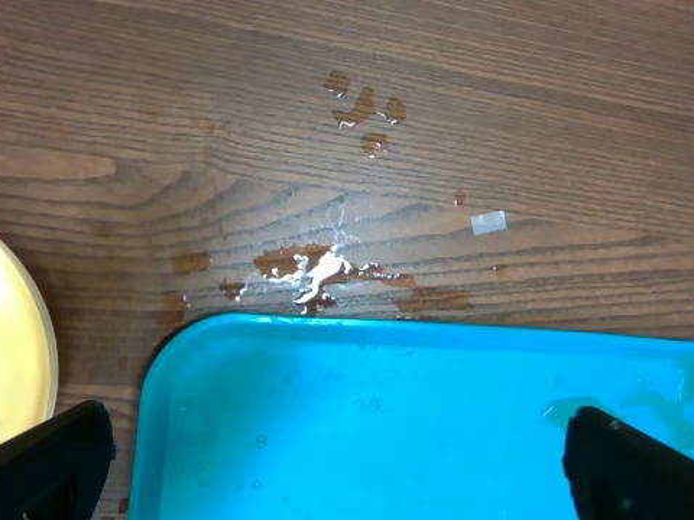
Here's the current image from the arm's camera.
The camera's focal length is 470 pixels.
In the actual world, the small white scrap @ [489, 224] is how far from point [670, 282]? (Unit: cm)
Just about 15 cm.
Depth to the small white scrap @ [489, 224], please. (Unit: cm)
Roughly 31 cm.
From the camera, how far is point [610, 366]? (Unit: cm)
It's roughly 33 cm from the lens.
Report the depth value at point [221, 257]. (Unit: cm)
About 27 cm from the camera.
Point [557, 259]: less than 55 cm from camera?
yes
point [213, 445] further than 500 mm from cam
no
